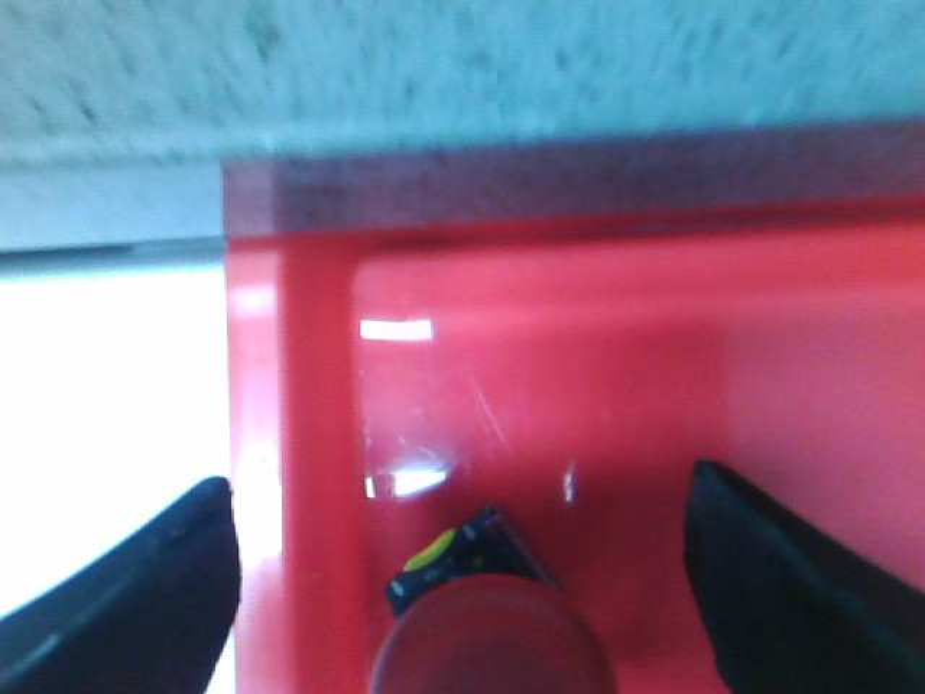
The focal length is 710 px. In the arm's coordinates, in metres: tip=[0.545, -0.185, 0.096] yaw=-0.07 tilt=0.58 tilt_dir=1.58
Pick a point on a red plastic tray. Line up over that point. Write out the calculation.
Red plastic tray: at (419, 382)
Spot straight below the gripper: (481, 512)
Offset right in the image ~ -0.015 m
Offset up in the image ~ 0.033 m
Image right, in the arm's axes = (cos(yaw), sin(yaw)) = (cos(-0.07), sin(-0.07)) = (0.998, -0.070)
Image up, in the arm's axes = (-sin(yaw), cos(yaw)) = (0.070, 0.998)
Move = offset right * image right + offset up * image up = -0.015 * (0.998, -0.070) + 0.033 * (0.070, 0.998) = (-0.013, 0.034) m
New position = tip + move = (0.545, -0.185) + (-0.013, 0.034) = (0.532, -0.151) m
Distance to move = sqrt((-0.013)**2 + 0.034**2) = 0.036 m
Lined up to begin with (within 0.02 m)? 0.036 >= 0.02, so no
